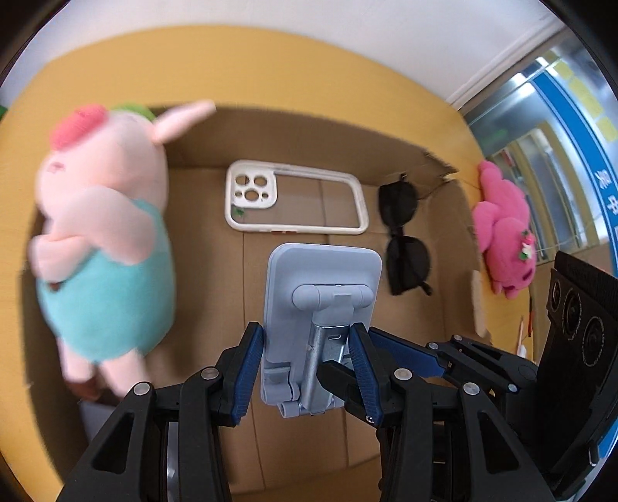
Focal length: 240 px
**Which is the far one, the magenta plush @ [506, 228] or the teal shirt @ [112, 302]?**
the magenta plush

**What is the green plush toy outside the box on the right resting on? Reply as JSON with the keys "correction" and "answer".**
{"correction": "The plush toy outside the box on the right is pink, not green.", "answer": "It is resting on the yellow surface."}

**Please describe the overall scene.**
A black gripper reaches into an open cardboard box on a yellow surface, with its fingers at a light blue folding stand. Other items are in the box too, including a soft toy, a phone case and dark sunglasses. Another plush toy sits outside the box on the right.

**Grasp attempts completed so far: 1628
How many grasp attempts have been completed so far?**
1628 grasp attempts

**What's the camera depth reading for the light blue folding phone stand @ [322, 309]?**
114 mm

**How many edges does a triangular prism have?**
Nine edges

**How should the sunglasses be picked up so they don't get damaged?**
Grip them gently by the frame, avoiding pressure on the lenses and arms.

